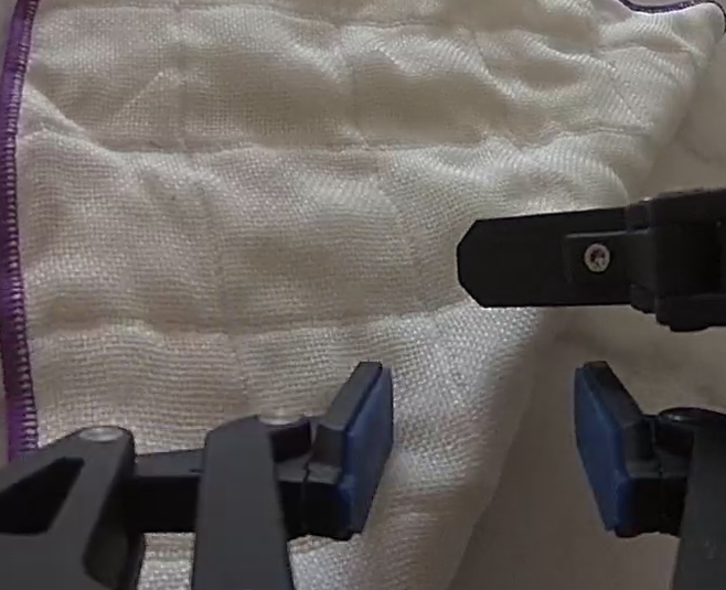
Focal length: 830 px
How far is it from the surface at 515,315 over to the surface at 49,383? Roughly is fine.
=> approx 11 centimeters
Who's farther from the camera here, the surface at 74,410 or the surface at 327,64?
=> The surface at 327,64, it's more distant.
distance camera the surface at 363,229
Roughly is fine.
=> I'd estimate 20 centimeters.
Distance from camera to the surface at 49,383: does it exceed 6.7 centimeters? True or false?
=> True
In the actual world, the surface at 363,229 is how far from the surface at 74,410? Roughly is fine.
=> I'd say 8 centimeters.
